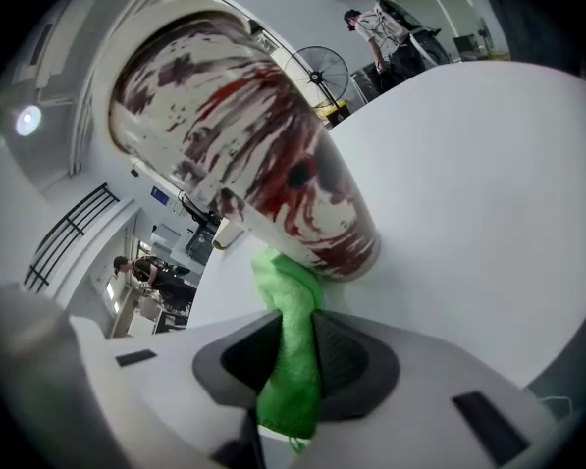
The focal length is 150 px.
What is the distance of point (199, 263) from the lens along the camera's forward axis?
3592 mm

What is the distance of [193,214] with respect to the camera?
2.805 m

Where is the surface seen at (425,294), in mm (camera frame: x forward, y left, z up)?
(70, -84, -38)

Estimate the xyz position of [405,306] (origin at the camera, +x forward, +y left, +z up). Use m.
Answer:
(0.077, -0.074, -0.047)

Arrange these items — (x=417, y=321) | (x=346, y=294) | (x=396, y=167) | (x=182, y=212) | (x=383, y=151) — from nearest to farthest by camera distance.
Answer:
(x=417, y=321) → (x=346, y=294) → (x=396, y=167) → (x=383, y=151) → (x=182, y=212)

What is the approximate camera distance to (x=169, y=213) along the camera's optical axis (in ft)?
9.796

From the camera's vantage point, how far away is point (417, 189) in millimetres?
112

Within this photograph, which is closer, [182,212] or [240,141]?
[240,141]

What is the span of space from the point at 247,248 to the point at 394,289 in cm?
27.2

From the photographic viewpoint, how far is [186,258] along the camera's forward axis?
338.6 centimetres

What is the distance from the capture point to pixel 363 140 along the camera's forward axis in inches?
9.16

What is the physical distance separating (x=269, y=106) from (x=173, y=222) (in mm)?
4325

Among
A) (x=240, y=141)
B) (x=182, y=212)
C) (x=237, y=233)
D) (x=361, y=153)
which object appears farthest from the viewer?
(x=182, y=212)

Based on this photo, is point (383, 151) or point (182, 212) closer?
point (383, 151)

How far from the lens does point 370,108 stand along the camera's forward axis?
31.9cm

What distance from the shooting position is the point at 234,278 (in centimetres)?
27.3

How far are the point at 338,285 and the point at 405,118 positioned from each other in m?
0.308

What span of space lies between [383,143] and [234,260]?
0.367 metres

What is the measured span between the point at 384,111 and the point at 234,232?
48.3cm

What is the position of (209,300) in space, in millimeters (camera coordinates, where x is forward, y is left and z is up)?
(305, 197, -155)

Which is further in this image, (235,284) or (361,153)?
(235,284)

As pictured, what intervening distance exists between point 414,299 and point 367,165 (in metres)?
0.181

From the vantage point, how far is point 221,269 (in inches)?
13.91
